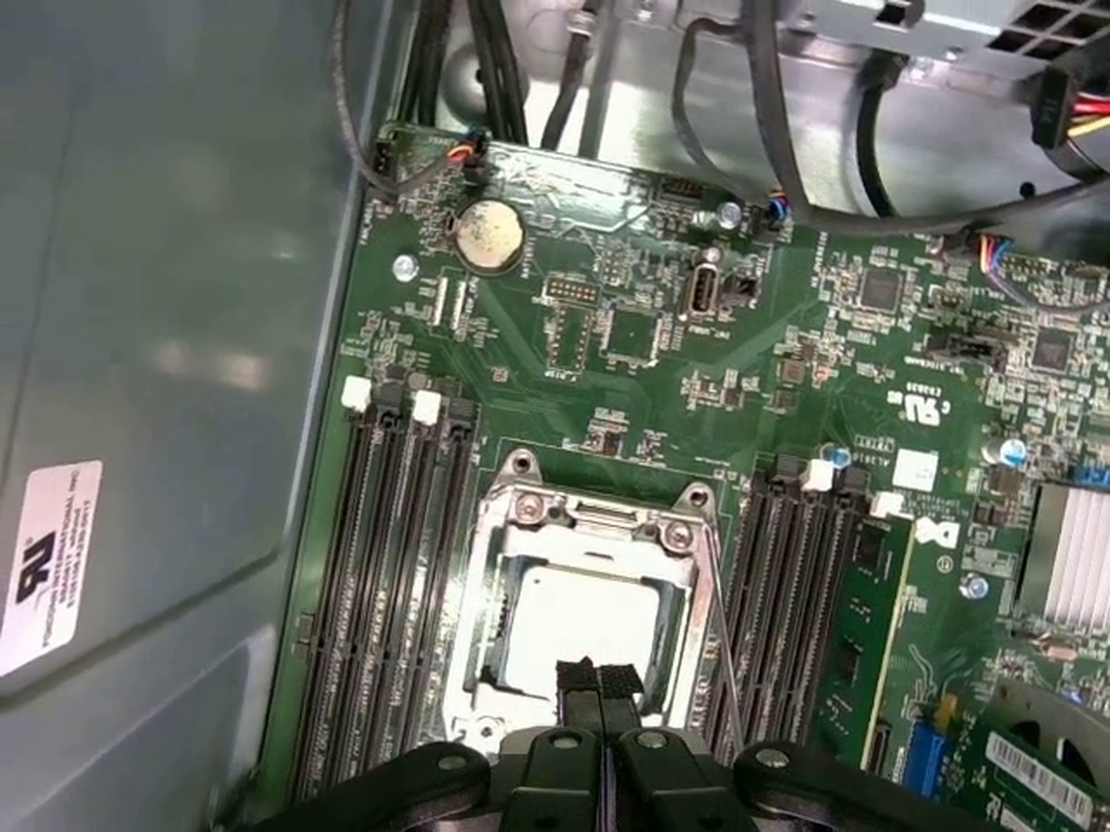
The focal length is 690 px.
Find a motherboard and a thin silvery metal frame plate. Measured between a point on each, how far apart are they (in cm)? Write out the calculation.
Motherboard: at (687, 437), depth: about 21.3 cm
Thin silvery metal frame plate: at (552, 546), depth: about 20.6 cm
Difference in the image plane: about 5.3 cm
Depth difference = 21.3 - 20.6 = 0.7 cm
Distance = sqrt(difference in the image plane^2 + depth difference^2) = sqrt(5.3^2 + 0.7^2) = 5.3 cm
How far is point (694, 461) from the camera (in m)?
0.213
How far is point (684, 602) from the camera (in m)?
0.209
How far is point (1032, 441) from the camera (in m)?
0.215
